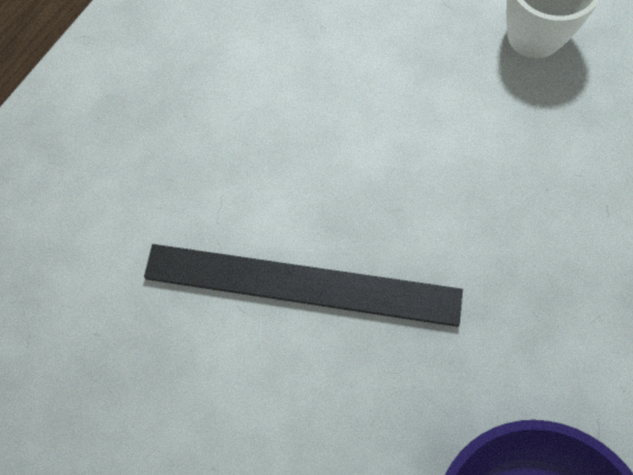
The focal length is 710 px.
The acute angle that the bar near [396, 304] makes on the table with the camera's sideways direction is 9°.
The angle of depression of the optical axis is 71°.
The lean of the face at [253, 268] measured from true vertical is 90°.
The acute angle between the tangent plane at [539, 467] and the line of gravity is 90°.
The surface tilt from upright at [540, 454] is 47°.
